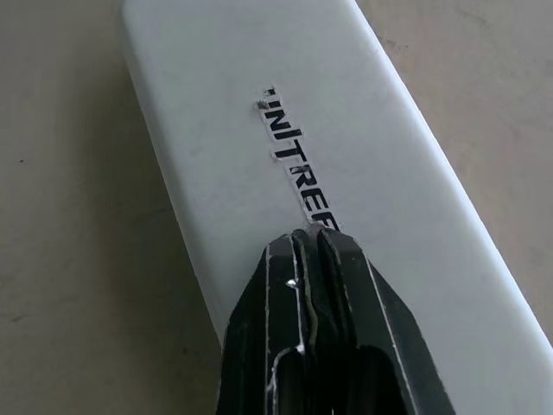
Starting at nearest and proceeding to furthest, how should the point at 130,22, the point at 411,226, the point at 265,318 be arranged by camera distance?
1. the point at 265,318
2. the point at 411,226
3. the point at 130,22

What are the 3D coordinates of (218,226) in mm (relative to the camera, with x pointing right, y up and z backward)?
(-15, -5, -99)

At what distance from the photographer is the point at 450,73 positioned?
13.6cm

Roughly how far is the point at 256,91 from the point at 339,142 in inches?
1.25

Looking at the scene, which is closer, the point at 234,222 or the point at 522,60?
the point at 234,222

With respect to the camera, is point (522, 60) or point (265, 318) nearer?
point (265, 318)

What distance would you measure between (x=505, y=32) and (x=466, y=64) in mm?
22

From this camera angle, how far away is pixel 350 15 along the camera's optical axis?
0.115 meters

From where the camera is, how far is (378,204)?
0.097 metres

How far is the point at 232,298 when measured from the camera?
0.092 metres

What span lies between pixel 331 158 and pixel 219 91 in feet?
0.141

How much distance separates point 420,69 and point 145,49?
0.107 metres

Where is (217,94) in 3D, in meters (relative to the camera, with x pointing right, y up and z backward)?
(-0.018, 0.037, -0.111)

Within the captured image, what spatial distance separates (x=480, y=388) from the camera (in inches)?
3.21

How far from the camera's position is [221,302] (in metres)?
0.093

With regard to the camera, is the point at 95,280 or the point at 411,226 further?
the point at 95,280

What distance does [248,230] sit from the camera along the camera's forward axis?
9.8 cm

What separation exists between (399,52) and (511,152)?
0.060 metres

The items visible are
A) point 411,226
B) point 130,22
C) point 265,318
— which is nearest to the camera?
point 265,318

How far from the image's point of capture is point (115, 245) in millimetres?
133

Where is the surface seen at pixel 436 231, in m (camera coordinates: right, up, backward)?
(0.046, -0.006, -0.094)

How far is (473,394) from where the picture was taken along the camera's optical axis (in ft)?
0.268

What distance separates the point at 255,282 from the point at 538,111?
0.131 meters
